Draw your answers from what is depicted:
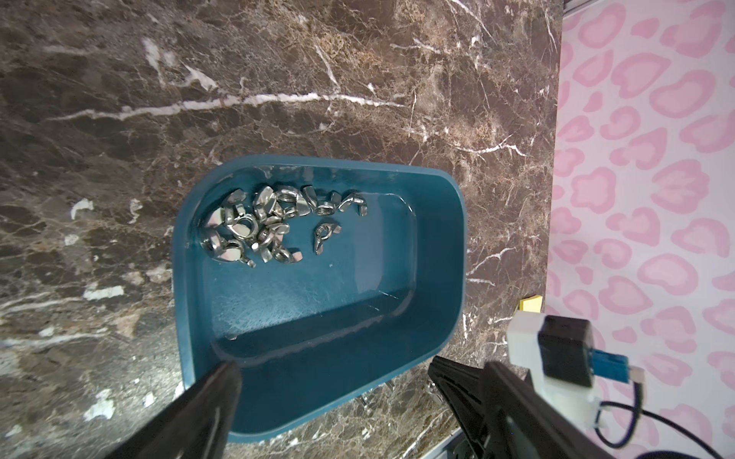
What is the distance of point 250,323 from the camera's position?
0.209m

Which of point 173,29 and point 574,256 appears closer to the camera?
point 173,29

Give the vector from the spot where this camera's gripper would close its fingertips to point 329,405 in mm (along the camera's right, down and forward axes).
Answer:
(-21, 67, 88)

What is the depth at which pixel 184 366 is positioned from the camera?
0.436ft

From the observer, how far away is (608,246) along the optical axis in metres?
0.541

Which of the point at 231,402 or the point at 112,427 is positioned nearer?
the point at 231,402

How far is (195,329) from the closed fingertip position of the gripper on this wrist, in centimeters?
11.3

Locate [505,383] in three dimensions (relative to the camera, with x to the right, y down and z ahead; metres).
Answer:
(0.048, 0.047, 0.084)

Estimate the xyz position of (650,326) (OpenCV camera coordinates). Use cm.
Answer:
(57.1, 17.9, 50.0)

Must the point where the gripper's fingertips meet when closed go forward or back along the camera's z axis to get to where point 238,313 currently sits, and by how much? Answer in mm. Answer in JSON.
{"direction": "forward", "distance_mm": 108}

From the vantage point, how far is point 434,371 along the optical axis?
277 mm

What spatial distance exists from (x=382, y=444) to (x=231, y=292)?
0.837 feet

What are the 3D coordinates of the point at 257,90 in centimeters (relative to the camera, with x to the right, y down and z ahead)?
(-8.0, -10.3, 20.4)

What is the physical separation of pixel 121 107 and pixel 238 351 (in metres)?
0.177

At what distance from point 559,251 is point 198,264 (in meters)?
0.728

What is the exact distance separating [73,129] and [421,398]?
1.349 feet

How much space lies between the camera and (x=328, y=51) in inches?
9.25

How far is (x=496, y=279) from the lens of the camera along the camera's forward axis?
0.427 metres

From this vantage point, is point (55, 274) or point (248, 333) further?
point (248, 333)

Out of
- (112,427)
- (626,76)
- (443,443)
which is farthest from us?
(626,76)

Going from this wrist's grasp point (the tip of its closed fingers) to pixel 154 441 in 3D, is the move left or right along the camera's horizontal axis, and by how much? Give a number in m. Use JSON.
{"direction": "left", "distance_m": 0.047}

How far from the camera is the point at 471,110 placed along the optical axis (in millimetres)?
360

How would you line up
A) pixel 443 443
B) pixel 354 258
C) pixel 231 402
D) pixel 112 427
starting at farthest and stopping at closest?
pixel 443 443
pixel 354 258
pixel 112 427
pixel 231 402

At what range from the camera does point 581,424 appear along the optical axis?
199 millimetres

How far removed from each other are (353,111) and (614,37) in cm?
62.5

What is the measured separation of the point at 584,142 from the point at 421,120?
490 mm

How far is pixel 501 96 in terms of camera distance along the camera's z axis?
400 mm
